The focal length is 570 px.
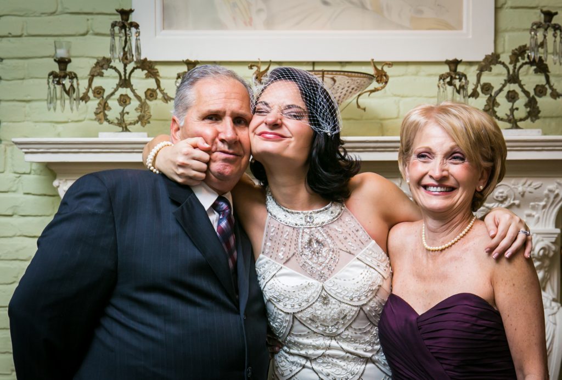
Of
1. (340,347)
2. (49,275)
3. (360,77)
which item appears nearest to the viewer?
(49,275)

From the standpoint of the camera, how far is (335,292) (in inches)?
73.2

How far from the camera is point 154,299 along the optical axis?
1.61 metres

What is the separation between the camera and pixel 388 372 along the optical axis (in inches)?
73.9

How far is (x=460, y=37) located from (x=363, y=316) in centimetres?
158

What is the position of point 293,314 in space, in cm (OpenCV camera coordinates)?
(4, 41, 187)

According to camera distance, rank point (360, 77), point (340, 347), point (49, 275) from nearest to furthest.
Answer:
point (49, 275), point (340, 347), point (360, 77)

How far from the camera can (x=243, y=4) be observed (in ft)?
9.05

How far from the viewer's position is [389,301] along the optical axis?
1.84 meters

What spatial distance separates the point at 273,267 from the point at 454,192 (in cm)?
64

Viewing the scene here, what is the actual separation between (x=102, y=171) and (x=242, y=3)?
139 centimetres

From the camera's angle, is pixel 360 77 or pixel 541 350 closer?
pixel 541 350

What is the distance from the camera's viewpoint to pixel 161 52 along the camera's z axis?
2.75 metres

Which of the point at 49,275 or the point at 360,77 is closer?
the point at 49,275

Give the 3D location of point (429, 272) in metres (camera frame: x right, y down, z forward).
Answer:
(0.46, 0.26, 1.77)

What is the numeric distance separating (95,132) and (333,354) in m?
1.66

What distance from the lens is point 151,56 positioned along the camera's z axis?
2.75 meters

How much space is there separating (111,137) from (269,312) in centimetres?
121

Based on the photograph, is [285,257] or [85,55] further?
[85,55]

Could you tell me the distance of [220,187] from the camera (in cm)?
183

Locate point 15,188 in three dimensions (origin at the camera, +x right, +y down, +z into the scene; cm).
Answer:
(-131, -1, 280)

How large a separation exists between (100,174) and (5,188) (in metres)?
1.38

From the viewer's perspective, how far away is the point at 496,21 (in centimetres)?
278
